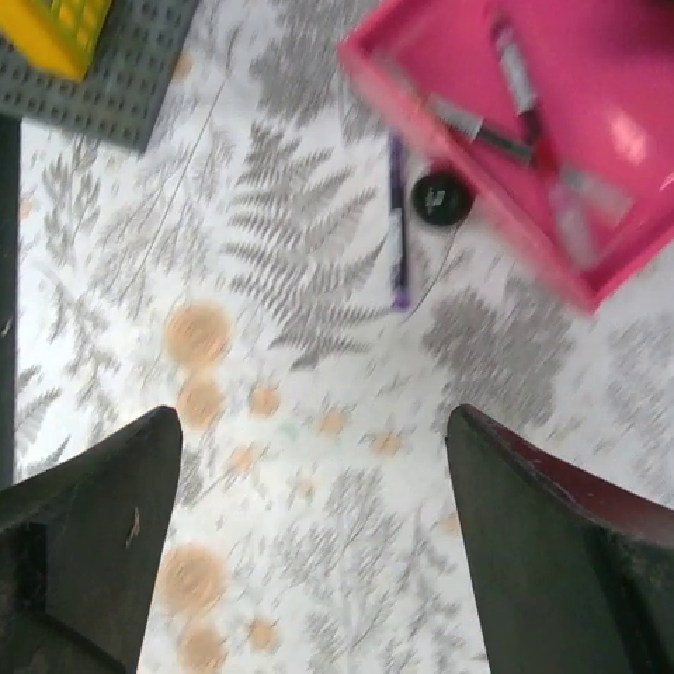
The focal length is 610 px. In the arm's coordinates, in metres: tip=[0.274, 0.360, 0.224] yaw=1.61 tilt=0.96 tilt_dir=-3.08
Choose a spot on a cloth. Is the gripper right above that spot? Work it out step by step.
Cloth: pixel (311, 437)
Spot straight below the gripper: (329, 406)
Offset right in the picture ~ -0.011 m
Offset up in the picture ~ -0.019 m
Picture right, in the arm's axes = (cos(yaw), sin(yaw)) = (cos(1.61), sin(1.61)) = (-0.039, 0.999)
Picture up, in the arm's axes = (-sin(yaw), cos(yaw)) = (-0.999, -0.039)
Move = offset right * picture right + offset up * picture up = -0.011 * (-0.039, 0.999) + (-0.019) * (-0.999, -0.039) = (0.019, -0.010) m
New position = tip + move = (0.274, 0.360) + (0.019, -0.010) = (0.293, 0.350) m
Distance to move = sqrt(0.019**2 + (-0.010)**2) = 0.021 m
Lined up (within 0.02 m)? 0.021 >= 0.02, so no
